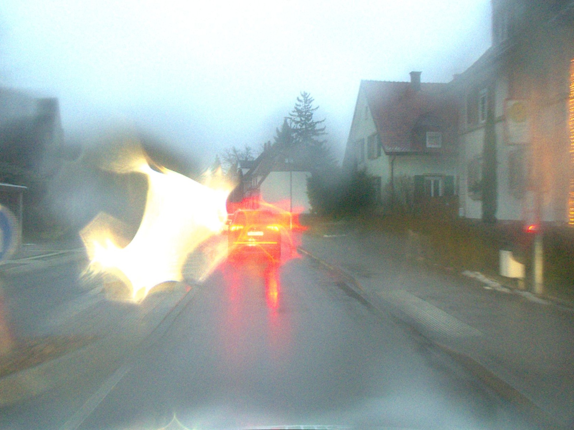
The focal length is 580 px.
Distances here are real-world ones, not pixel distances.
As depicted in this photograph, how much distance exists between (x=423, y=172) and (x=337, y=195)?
6645 millimetres

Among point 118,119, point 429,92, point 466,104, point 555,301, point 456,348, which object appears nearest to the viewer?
point 456,348

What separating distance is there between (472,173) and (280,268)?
33.7 feet

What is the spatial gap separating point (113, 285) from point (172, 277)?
1163 mm

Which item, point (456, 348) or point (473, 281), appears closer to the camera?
point (456, 348)

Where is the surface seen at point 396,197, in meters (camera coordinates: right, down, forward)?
(6.85, -1.02, 36.24)

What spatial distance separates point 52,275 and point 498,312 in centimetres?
628

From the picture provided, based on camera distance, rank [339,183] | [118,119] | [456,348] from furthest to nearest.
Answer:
[339,183]
[118,119]
[456,348]

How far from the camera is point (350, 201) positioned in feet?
111

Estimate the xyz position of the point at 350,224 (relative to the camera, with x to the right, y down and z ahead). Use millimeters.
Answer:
(3767, 545, 34374)

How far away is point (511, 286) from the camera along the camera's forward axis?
1110cm

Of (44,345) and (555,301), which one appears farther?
(555,301)

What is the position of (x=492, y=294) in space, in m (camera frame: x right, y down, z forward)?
(3.66, 1.35, 10.34)

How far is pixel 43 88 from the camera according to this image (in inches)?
209

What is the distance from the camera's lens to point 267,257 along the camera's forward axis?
1874 cm

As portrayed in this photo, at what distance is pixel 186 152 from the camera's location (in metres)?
11.9

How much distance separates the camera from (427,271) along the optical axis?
13897mm

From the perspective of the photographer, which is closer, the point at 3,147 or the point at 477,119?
the point at 477,119

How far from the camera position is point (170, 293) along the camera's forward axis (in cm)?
1114

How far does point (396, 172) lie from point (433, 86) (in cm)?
869

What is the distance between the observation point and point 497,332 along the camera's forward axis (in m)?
7.34

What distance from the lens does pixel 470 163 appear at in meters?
24.5

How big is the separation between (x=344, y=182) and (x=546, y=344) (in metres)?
27.8
